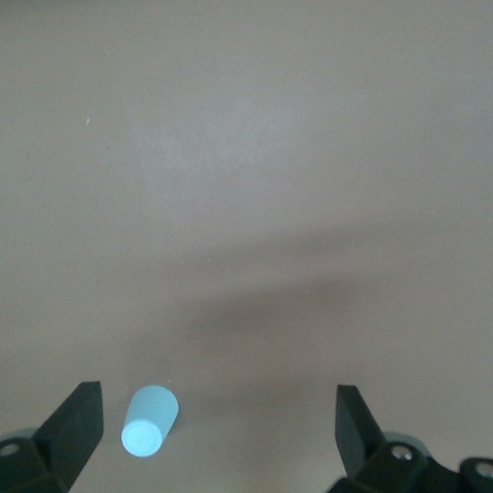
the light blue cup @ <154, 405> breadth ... 6 centimeters.
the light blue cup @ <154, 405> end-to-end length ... 10 centimeters.
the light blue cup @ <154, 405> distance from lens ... 58 centimeters.
